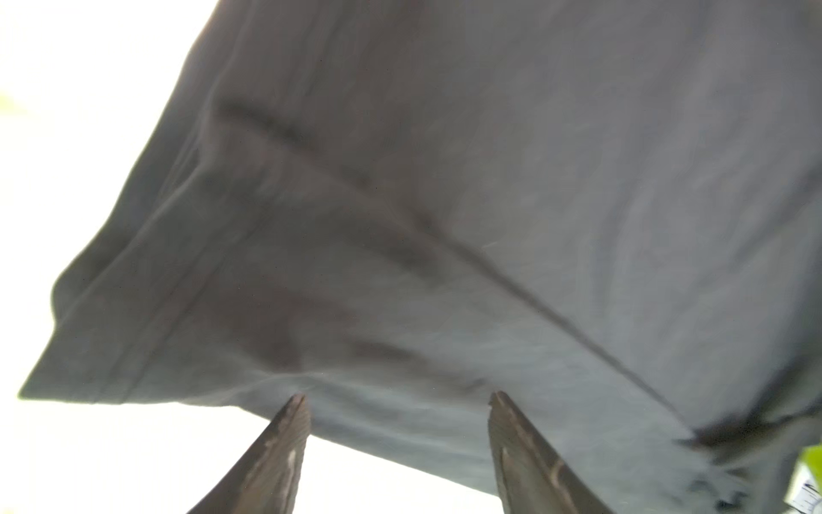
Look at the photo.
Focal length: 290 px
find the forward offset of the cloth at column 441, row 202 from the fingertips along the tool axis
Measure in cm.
Roughly 6.3 cm
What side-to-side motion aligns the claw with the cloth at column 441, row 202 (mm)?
20 mm right
